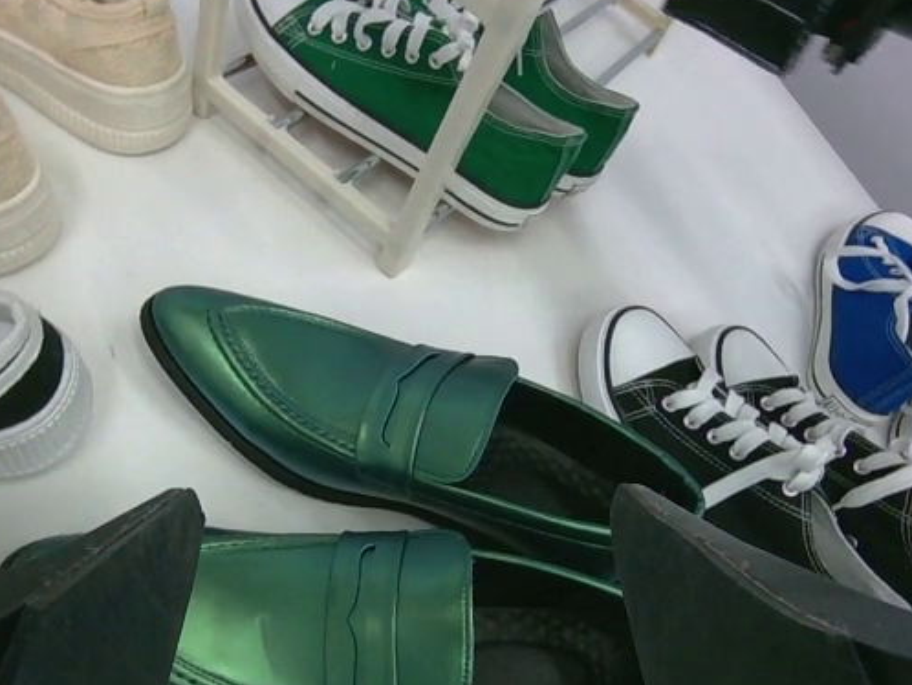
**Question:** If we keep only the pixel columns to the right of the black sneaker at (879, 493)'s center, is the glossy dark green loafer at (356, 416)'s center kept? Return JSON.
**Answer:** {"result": "no"}

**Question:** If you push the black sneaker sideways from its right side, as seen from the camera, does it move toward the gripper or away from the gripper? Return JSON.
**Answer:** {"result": "toward the gripper"}

